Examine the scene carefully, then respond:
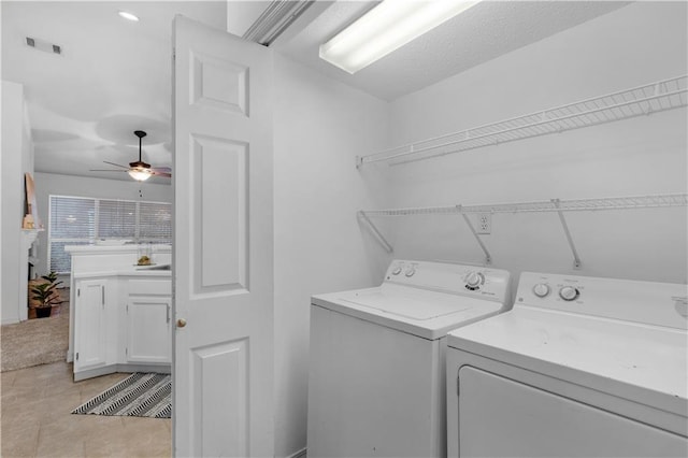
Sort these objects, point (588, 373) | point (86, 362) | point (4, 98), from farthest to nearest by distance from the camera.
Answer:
1. point (4, 98)
2. point (86, 362)
3. point (588, 373)

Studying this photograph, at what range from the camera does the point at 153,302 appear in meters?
2.74

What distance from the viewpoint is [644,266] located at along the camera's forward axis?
1.32 m

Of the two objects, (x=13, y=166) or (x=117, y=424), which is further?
(x=13, y=166)

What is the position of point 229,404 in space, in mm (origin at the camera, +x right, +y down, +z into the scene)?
(-515, 791, 1459)

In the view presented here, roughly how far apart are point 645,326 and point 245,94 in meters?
1.83

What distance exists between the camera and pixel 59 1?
84.7 inches

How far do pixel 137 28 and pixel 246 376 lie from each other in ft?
8.54

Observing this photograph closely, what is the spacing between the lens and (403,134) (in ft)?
7.33

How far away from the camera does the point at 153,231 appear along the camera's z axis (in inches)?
332

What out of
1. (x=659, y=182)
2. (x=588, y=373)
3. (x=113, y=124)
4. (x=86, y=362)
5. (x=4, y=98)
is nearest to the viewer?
(x=588, y=373)

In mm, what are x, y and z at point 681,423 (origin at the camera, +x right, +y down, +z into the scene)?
(711, 409, 684)

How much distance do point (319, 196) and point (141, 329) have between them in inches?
81.0

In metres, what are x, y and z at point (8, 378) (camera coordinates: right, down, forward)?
(-2.75, 1.23, 2.65)

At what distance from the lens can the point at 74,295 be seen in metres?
2.71

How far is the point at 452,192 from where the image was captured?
6.42ft

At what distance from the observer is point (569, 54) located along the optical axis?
1.52 m

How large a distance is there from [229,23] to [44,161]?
706cm

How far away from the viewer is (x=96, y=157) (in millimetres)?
6145

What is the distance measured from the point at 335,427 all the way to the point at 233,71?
167cm

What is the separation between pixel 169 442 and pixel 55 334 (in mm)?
2821

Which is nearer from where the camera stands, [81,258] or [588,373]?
[588,373]

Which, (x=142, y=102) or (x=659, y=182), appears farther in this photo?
(x=142, y=102)
